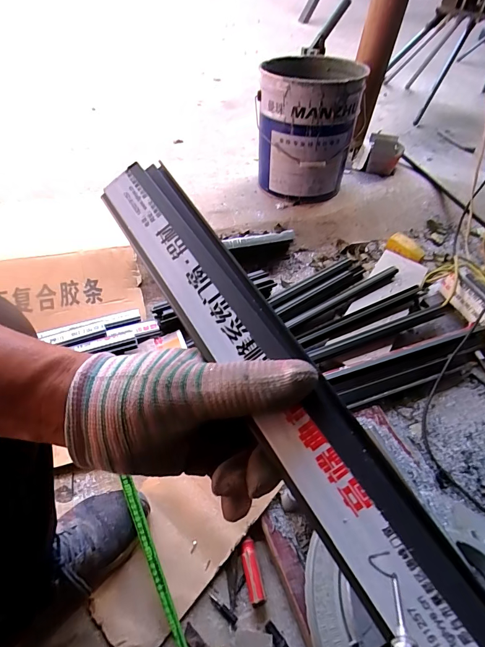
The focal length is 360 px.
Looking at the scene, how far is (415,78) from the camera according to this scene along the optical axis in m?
1.818

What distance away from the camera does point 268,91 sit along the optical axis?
93.4cm

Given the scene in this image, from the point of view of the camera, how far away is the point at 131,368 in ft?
0.654

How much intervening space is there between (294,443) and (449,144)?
171.1cm

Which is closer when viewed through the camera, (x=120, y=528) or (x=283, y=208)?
(x=120, y=528)

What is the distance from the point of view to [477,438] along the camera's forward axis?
73.7 centimetres

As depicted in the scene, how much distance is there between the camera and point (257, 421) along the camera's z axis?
189mm

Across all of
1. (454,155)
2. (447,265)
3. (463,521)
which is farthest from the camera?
(454,155)

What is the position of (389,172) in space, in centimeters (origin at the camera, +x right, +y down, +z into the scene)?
(49.7, -50.9, 121.2)

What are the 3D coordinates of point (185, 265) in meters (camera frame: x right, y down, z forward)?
(-0.038, -0.038, 0.237)

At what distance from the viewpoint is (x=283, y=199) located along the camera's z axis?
108.6 cm

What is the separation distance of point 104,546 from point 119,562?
49 millimetres

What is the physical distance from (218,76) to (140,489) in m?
2.060

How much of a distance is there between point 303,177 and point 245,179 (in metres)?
0.244

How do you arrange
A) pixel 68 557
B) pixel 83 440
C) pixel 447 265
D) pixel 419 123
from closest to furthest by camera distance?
pixel 83 440 → pixel 68 557 → pixel 447 265 → pixel 419 123

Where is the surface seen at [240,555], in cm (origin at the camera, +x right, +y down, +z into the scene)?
(-0.2, 37.2, 57.4)

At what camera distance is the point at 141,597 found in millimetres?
535

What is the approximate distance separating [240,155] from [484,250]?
0.878 metres

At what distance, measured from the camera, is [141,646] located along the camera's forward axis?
51.0 cm

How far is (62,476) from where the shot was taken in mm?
635

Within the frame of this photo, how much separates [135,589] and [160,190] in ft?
1.896

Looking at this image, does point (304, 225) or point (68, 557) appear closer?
point (68, 557)
